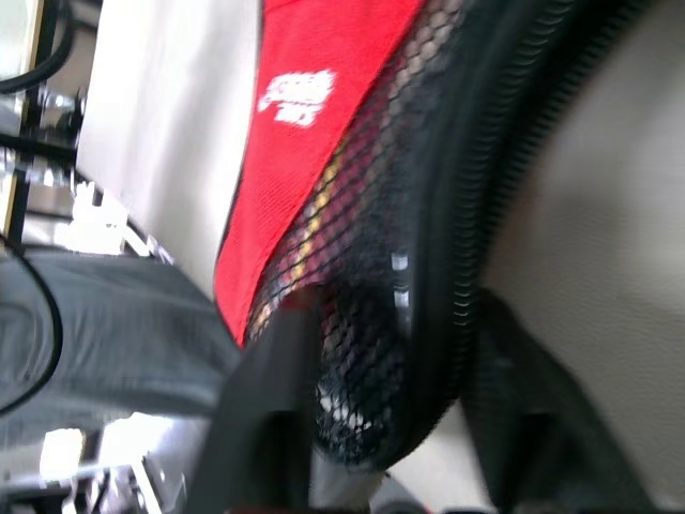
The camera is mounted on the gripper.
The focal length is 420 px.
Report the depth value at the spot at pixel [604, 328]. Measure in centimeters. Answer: 8.2 cm.
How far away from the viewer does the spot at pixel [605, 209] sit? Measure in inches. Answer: 3.2 in.
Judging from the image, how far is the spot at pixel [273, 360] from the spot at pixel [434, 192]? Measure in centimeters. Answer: 3.8 cm.
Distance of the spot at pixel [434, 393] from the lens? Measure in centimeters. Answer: 7.4 cm.
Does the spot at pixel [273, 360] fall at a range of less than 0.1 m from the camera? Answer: Yes.
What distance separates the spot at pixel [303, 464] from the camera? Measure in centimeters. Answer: 6.5 cm.
